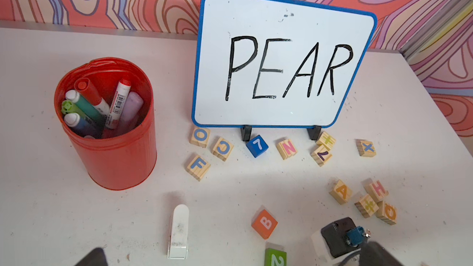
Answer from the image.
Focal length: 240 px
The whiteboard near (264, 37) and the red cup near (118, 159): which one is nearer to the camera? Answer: The red cup
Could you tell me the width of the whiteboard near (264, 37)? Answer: ~20.7 cm
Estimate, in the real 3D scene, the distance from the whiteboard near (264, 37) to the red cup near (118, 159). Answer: ~26.9 cm
